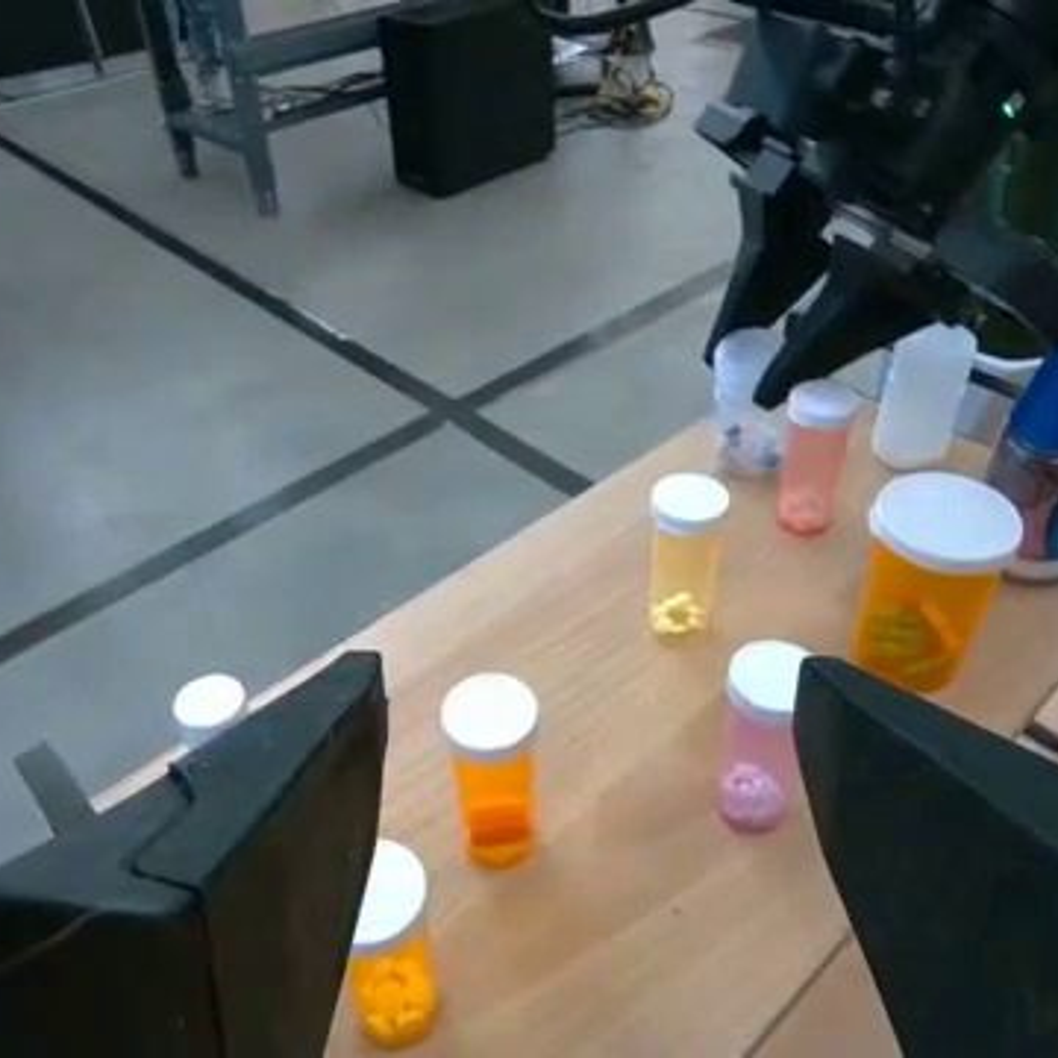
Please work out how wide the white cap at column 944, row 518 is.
Approximately 4.6 centimetres.
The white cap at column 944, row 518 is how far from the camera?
30.9 centimetres.
